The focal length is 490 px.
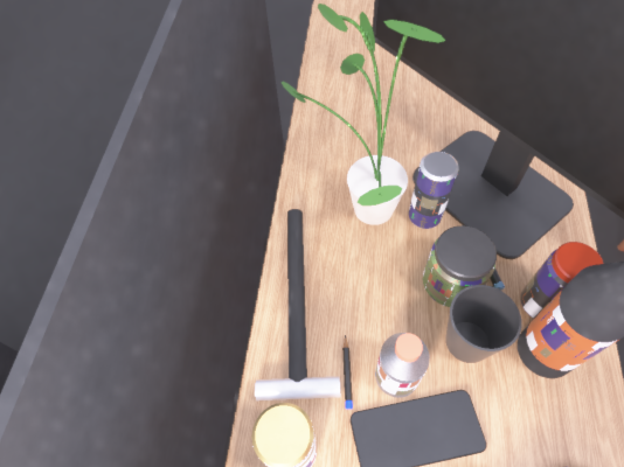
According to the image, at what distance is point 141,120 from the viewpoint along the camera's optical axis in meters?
0.74

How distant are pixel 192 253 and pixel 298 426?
56.7 cm

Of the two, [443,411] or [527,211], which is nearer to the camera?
[443,411]

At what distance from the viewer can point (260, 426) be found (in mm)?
529

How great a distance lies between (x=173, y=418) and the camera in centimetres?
99.2

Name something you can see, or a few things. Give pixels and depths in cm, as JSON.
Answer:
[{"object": "pencil", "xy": [347, 375], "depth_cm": 66.5}, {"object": "hammer", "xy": [297, 332], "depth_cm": 68.2}, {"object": "cup", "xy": [482, 323], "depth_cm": 68.9}, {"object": "can", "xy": [432, 189], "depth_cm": 69.3}]

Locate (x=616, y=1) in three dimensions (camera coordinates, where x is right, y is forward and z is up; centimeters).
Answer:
(30.2, 48.7, 23.0)

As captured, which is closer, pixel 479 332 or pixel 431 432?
pixel 431 432

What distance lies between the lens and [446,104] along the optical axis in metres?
0.92

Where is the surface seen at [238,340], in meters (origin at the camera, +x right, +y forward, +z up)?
(-0.225, 1.521, -0.328)

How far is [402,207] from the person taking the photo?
2.657 feet

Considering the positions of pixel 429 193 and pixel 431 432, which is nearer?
pixel 431 432

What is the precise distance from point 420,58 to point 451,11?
0.11 meters

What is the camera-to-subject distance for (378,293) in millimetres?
734

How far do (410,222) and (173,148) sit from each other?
432 millimetres

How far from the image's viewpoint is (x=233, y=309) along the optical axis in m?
1.41

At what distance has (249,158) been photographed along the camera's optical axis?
4.775 ft

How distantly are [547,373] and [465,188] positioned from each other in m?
0.31
